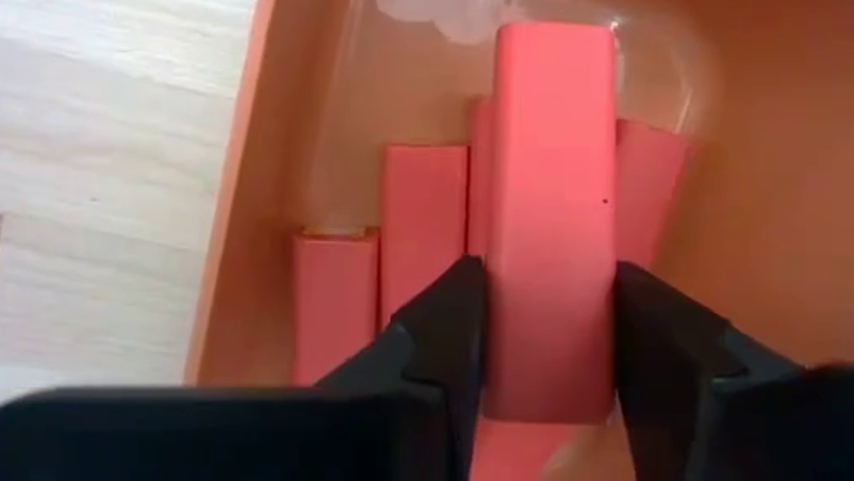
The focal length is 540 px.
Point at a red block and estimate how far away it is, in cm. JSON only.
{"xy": [337, 279], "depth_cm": 14.2}
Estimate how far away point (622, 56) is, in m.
0.167
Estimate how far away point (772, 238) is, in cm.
13.5
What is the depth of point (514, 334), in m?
0.096
